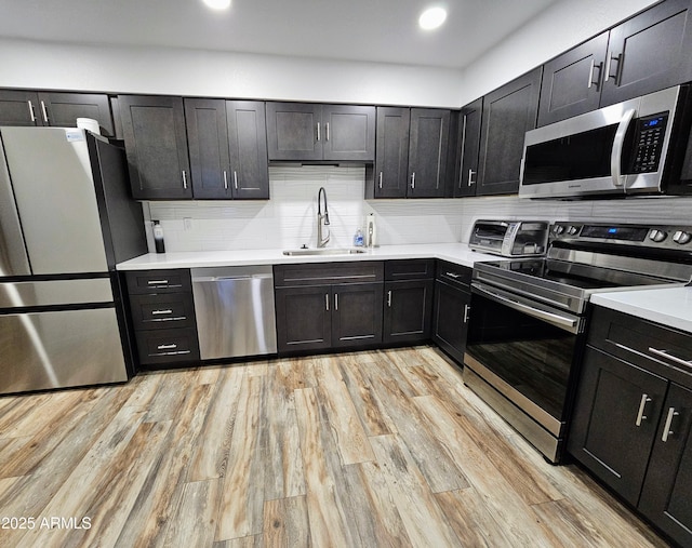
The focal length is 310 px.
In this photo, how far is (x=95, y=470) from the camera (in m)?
1.60

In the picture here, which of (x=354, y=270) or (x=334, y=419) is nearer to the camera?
(x=334, y=419)

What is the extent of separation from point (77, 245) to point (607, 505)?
3.33 meters

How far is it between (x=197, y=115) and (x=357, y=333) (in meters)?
2.24

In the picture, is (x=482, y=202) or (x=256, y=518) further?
(x=482, y=202)

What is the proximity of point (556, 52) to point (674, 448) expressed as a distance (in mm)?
2194

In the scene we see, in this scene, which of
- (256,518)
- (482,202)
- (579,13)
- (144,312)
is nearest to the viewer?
(256,518)

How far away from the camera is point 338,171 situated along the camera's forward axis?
3068mm

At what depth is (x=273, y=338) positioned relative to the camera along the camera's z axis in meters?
2.65

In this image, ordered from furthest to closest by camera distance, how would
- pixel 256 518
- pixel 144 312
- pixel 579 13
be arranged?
pixel 144 312 → pixel 579 13 → pixel 256 518

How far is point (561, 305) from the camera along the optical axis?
1481 millimetres

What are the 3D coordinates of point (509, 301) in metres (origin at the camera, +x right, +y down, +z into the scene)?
(0.96, 0.16, 1.82)

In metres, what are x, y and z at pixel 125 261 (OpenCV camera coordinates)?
(-1.71, -0.10, 2.41)

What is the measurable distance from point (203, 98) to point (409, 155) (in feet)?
5.86

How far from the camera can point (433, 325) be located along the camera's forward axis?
2.87 m

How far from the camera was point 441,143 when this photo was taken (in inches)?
114

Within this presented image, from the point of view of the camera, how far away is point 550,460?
1.60 m

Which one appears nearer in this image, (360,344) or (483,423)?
(483,423)

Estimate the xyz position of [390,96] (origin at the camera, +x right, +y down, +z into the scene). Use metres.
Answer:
(0.40, -1.60, 2.80)

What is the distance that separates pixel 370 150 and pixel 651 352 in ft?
7.66

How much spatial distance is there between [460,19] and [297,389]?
2.80 metres

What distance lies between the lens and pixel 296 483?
151 cm

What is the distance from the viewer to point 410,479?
1.53 meters
